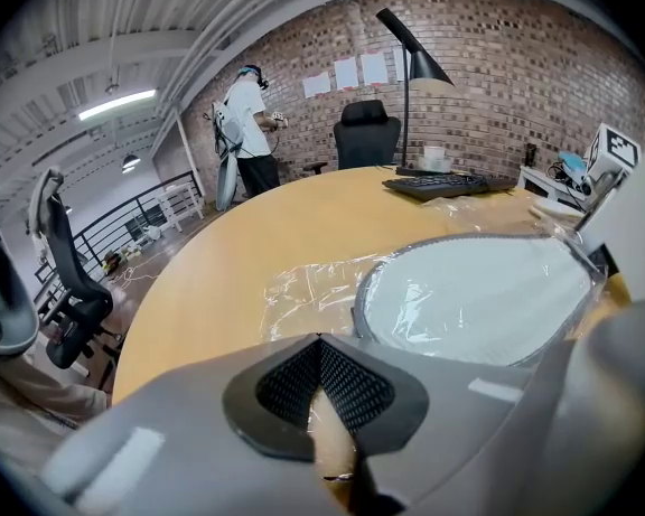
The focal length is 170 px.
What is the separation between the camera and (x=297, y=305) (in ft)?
0.47

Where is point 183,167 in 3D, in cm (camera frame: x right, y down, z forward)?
(-337.7, -220.5, 307.3)

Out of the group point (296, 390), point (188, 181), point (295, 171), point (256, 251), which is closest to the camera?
point (296, 390)

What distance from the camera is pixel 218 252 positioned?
24.5 centimetres

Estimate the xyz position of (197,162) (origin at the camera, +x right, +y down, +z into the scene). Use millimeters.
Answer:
(-2850, -2183, 3006)

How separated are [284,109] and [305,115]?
0.994ft

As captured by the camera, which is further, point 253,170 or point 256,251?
point 253,170

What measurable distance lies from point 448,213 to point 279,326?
0.28 m

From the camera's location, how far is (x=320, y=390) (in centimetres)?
9.9

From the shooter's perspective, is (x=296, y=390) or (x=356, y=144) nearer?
(x=296, y=390)

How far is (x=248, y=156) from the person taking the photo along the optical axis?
1161mm

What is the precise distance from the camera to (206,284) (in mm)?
184

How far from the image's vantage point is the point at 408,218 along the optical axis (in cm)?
23.7

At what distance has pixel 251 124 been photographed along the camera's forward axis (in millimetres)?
1046

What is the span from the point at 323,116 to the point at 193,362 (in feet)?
6.77

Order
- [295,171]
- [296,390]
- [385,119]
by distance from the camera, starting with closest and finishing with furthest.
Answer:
[296,390], [385,119], [295,171]

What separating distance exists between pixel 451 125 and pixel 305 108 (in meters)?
1.45

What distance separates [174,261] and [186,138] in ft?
14.83

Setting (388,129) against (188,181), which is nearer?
(388,129)

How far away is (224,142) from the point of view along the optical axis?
1096 mm

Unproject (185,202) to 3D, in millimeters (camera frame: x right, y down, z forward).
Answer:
(-3032, -1238, 3003)

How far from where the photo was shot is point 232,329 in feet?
0.43

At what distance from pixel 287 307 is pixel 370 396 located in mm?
97
